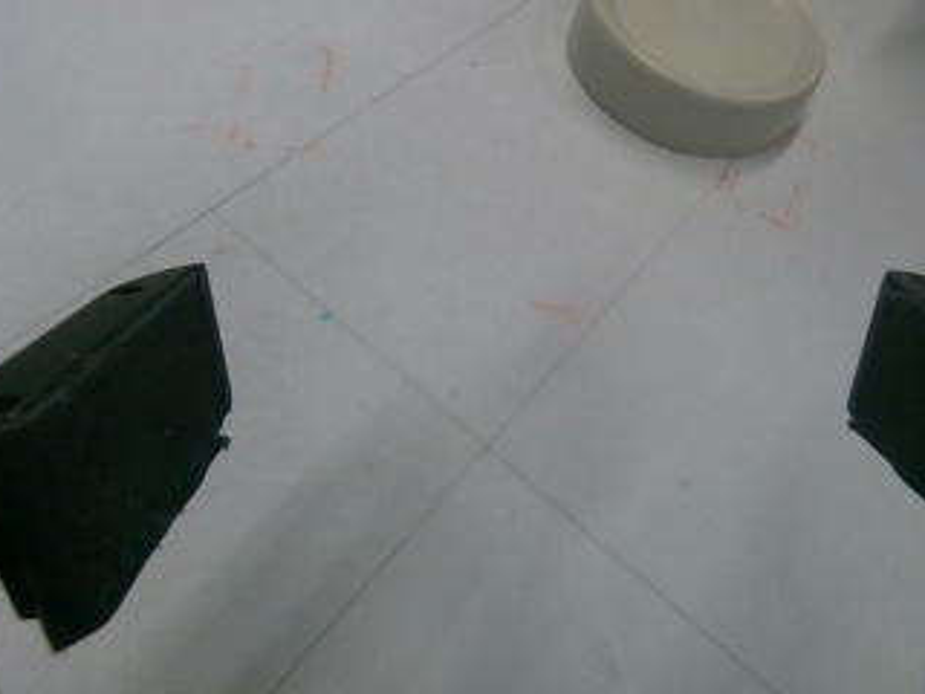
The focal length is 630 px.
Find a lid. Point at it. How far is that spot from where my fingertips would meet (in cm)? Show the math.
Where the fingertips would meet: pixel (528, 320), depth ~ 10.8 cm
Lid: pixel (695, 67), depth ~ 18.8 cm
Forward = object depth - fingertip depth = 18.8 - 10.8 = 8.0 cm
Right of the fingertips ~ 5.4 cm
Down from the fingertips ~ -8.0 cm
Total distance = sqrt(forward**2 + right**2 + down**2) = sqrt(8.0**2 + 5.4**2 + (-8.0)**2) = 12.5 cm
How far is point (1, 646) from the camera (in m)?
0.107
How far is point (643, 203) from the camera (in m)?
0.186
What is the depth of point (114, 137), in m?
0.164
